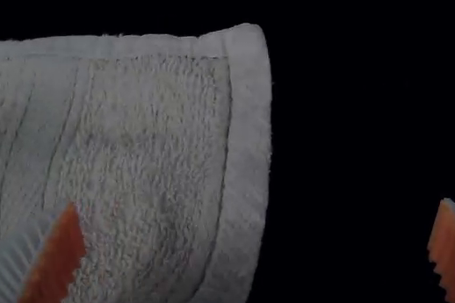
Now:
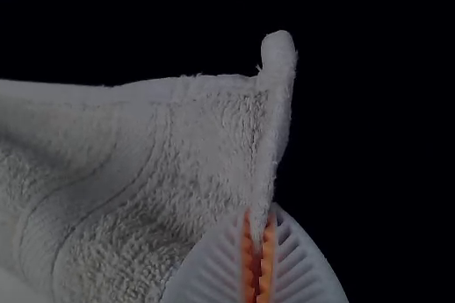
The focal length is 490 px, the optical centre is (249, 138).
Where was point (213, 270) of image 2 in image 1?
moved
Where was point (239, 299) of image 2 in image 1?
moved
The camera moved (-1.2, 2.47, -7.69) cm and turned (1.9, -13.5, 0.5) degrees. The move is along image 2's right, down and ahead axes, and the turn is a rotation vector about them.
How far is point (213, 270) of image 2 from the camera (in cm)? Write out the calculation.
Same point in image 1: it moved, so can't triangulate
Estimated depth ≈ 10.3 cm
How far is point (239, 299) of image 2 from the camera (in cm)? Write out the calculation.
Same point in image 1: it moved, so can't triangulate
Estimated depth ≈ 9.7 cm
